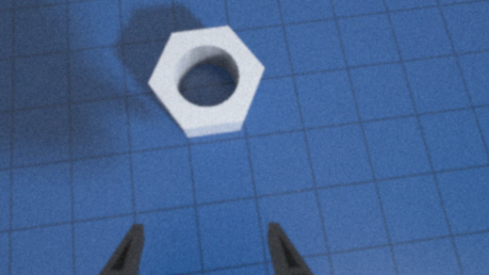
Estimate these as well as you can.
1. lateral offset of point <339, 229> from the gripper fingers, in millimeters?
right by 53mm
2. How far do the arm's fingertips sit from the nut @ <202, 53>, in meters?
0.073m
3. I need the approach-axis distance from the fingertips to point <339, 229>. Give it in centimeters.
3.1cm
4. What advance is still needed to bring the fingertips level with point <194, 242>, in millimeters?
30mm
